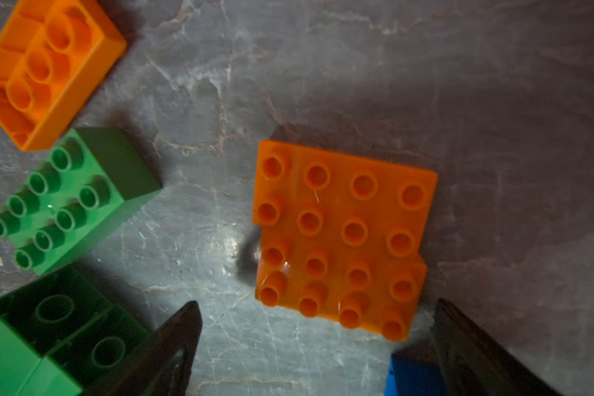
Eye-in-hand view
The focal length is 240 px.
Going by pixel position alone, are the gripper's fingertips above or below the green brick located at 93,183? Below.
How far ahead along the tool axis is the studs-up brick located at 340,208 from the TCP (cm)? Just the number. 1.1
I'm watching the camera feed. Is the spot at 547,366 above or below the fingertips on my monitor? Below.
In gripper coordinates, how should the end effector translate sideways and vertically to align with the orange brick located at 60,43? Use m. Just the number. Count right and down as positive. [-0.096, -0.091]
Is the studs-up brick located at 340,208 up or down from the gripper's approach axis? up
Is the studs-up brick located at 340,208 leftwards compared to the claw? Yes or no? No.
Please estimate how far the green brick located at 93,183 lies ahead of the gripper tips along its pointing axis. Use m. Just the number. 0.018
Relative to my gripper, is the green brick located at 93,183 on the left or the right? left
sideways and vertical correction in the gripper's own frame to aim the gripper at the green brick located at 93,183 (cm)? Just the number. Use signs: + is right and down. [-8.1, -4.7]
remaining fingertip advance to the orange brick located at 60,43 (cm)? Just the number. 4.4
